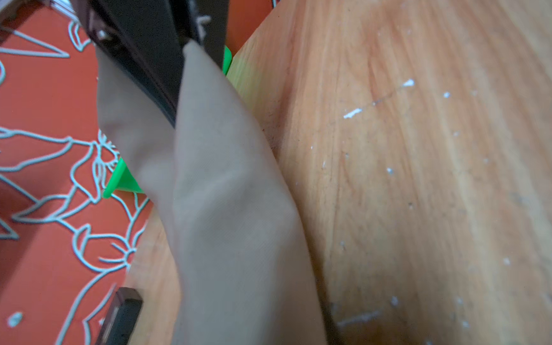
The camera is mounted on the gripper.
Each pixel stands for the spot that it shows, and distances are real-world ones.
**Can you measure pixel (320, 229) to pixel (513, 102)? Tell me briefly.**
About 94 mm apart.

**Can you measure pixel (353, 38) to pixel (329, 107)? Tell me briefly.**
About 58 mm apart.

**Can you measure pixel (508, 321) to pixel (304, 100)? Tell me briefly.**
About 164 mm apart.

**Guess how far pixel (353, 38) is from the lens. Tell me briefly.**
Estimated at 164 mm.

**Which has the larger distance to the camera, pixel (329, 107) or pixel (513, 102)? Answer in a sentence.**
Pixel (329, 107) sits farther back.

**Who is nearer to the camera, pixel (95, 329) or pixel (320, 229)? Tell me briefly.**
Pixel (320, 229).

